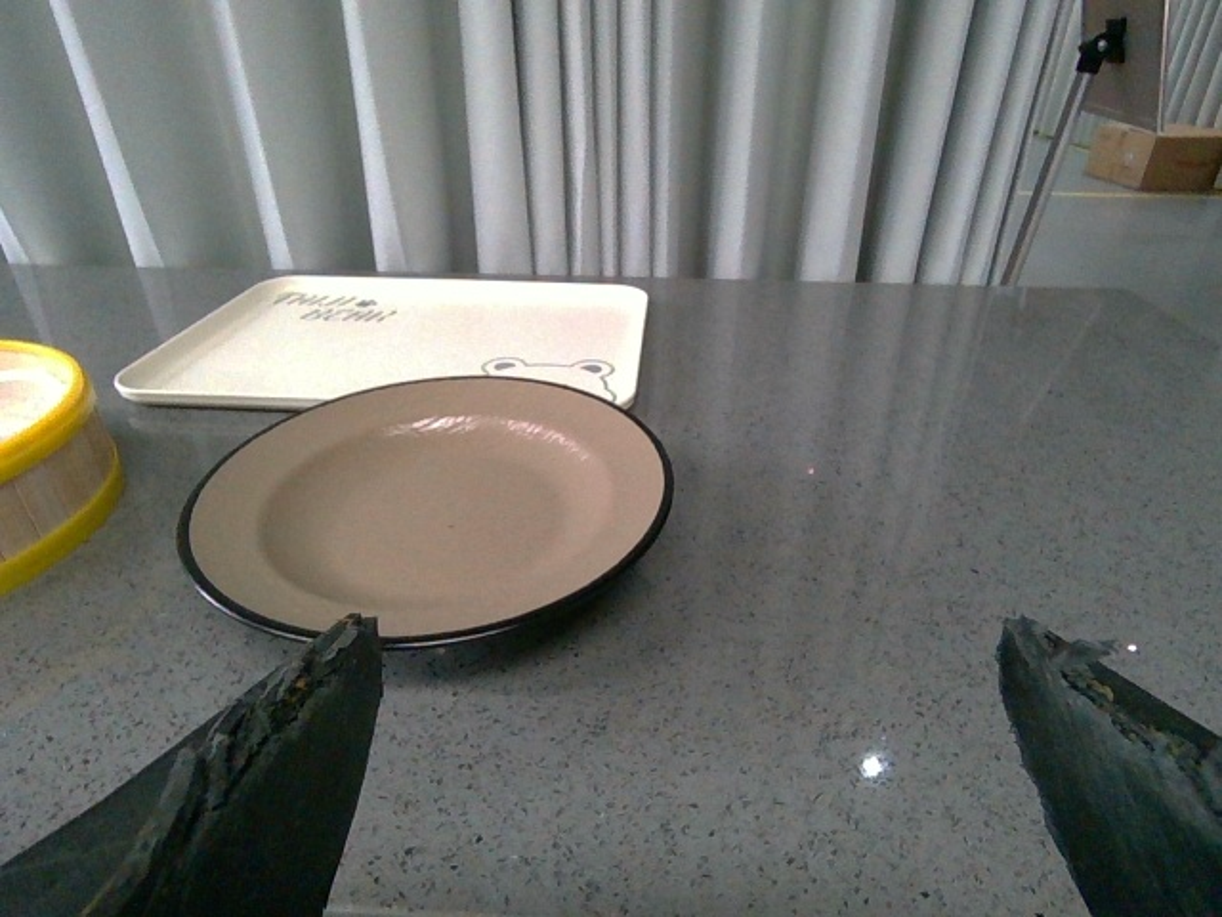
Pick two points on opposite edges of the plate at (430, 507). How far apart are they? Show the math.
Physical size ≈ 21.4 cm
Edges: (180, 551), (671, 476)
Apparent size = √((671 − 180)² + (551 − 476)²) = 497 px
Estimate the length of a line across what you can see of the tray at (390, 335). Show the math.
Physical size ≈ 37.5 cm
Edges: (165, 342), (642, 342)
Apparent size = 642 − 165 = 477 px
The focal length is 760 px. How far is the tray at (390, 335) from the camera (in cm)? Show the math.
Depth = focal length × physical size ÷ apparent size = 760 × 37.5 ÷ 477 = 59.7 cm
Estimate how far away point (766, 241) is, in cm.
79.0
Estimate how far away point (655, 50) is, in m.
0.68
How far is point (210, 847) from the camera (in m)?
0.07
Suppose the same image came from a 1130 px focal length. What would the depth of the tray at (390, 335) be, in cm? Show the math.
Depth = focal length × physical size ÷ apparent size = 1130 × 37.5 ÷ 477 = 88.8 cm
